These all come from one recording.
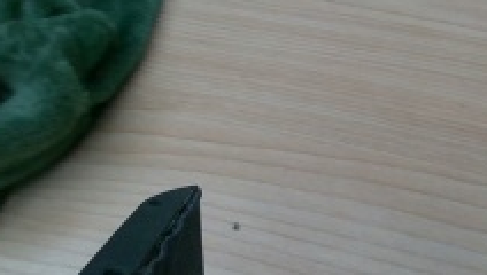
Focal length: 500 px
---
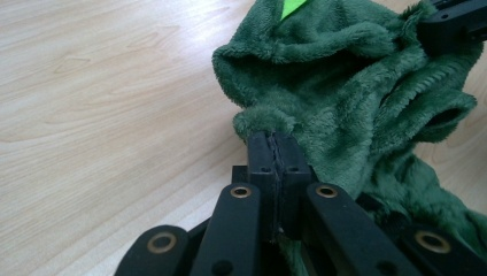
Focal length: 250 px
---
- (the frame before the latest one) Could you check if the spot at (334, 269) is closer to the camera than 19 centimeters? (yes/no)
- Yes
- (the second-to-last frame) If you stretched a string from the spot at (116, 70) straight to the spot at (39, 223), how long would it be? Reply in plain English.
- The estimated distance from the spot at (39, 223) to the spot at (116, 70) is 7.1 centimeters.
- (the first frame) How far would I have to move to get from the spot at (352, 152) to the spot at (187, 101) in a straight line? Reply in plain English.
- Going straight from the spot at (352, 152) to the spot at (187, 101) covers 7.5 centimeters.
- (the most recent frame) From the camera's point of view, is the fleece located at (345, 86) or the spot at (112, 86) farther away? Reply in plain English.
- Of the spot at (112, 86) and the fleece located at (345, 86), the one farther from the camera is the spot at (112, 86).
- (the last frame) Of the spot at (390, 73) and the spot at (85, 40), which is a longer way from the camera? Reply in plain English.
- Measured from the camera, the farther of the spot at (390, 73) and the spot at (85, 40) is the spot at (85, 40).
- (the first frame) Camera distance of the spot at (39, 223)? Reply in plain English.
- Looking through the camera, the spot at (39, 223) is about 18.7 centimeters away.
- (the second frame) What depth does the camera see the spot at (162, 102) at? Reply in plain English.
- The distance from the camera to the spot at (162, 102) is 22.1 centimeters.
